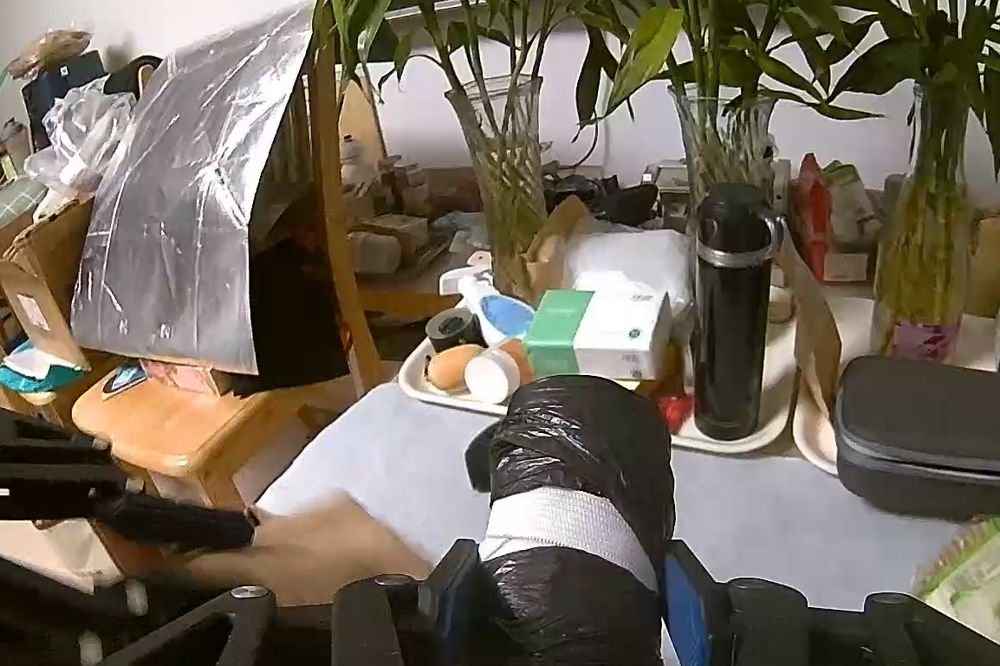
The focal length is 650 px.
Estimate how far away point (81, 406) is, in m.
0.856
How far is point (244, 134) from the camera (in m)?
0.730
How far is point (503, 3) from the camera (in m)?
0.547
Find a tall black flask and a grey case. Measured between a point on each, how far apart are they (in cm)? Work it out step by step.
Tall black flask: pixel (736, 226), depth ≈ 47.6 cm
Grey case: pixel (933, 441), depth ≈ 46.2 cm
Offset in the image plane ≈ 23.2 cm
Depth offset = 47.6 - 46.2 = 1.4 cm
Distance = sqrt(offset in the image plane^2 + depth offset^2) = sqrt(23.2^2 + 1.4^2) = 23.2 cm
